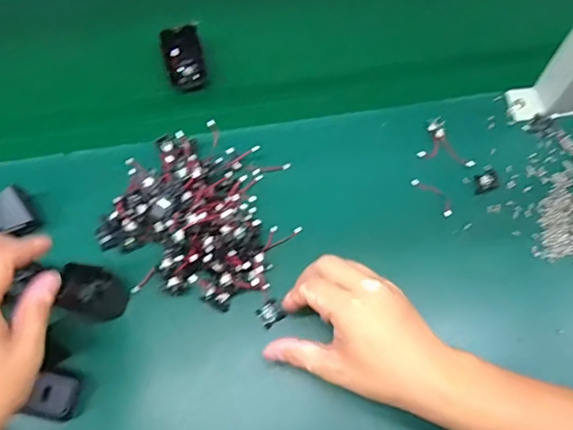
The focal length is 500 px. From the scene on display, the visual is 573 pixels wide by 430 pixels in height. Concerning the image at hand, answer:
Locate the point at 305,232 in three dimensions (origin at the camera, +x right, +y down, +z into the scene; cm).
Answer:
(2.3, 2.0, 58.4)

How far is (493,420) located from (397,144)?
0.978ft

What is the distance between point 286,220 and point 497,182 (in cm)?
23.4

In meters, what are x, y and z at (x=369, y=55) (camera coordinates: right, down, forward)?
(0.177, -0.336, 1.055)

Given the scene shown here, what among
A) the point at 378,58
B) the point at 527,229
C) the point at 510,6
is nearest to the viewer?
the point at 527,229

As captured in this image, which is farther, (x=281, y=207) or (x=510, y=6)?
(x=510, y=6)

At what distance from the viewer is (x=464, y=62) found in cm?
95.5

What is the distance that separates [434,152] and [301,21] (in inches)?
25.81

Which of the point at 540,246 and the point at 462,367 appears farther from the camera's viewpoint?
the point at 540,246

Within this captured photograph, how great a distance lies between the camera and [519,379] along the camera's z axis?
1.223 ft

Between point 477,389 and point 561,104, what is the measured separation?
0.326 m

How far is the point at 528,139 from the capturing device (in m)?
0.535

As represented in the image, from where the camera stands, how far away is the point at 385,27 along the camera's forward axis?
102.0cm

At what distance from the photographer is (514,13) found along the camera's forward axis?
0.876m

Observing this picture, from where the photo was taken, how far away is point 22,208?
50.5 cm

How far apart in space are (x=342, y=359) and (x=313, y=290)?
2.28 inches

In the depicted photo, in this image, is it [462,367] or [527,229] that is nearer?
[462,367]

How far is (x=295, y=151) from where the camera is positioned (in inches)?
22.91

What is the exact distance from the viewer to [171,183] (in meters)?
0.490

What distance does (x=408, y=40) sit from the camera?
1.006 m

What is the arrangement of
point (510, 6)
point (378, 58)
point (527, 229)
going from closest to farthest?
point (527, 229), point (510, 6), point (378, 58)

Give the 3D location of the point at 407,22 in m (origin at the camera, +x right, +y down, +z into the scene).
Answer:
(0.245, -0.389, 1.007)

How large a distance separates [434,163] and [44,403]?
43.8cm
